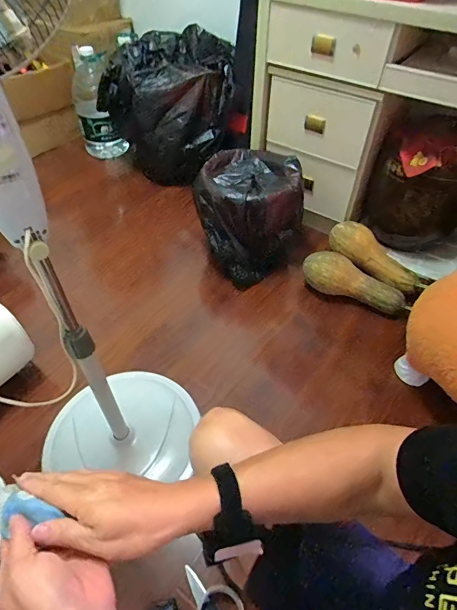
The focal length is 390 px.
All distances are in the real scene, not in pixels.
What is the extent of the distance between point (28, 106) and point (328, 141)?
4.923ft

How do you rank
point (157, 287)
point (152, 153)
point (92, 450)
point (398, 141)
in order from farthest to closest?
point (157, 287), point (152, 153), point (398, 141), point (92, 450)

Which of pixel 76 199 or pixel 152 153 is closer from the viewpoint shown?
pixel 152 153

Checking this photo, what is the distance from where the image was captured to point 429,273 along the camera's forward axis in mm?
1388

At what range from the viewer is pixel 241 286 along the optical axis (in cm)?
132.3

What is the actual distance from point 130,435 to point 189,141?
1193 mm

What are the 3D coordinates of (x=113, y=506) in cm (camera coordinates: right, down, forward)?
(-10.6, 18.7, 35.8)

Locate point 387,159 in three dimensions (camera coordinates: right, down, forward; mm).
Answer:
(510, -467, 1239)

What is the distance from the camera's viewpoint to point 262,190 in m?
1.222

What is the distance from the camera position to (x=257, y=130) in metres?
1.382

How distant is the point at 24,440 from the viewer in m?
0.974

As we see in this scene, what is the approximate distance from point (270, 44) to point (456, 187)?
77.5 centimetres

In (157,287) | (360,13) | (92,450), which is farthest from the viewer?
(157,287)

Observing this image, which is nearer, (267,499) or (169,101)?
(267,499)

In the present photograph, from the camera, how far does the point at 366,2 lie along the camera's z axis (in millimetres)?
982

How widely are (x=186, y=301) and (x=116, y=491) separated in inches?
75.73

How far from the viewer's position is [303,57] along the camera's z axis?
1.148 m

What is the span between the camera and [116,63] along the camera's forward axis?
1.452 m

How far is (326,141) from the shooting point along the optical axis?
1287 millimetres

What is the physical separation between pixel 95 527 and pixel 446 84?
123.7 centimetres

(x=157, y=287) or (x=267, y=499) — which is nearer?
(x=267, y=499)

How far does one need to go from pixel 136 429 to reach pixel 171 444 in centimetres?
12.2

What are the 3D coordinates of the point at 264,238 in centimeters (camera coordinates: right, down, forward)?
(11.4, -21.3, 124.2)
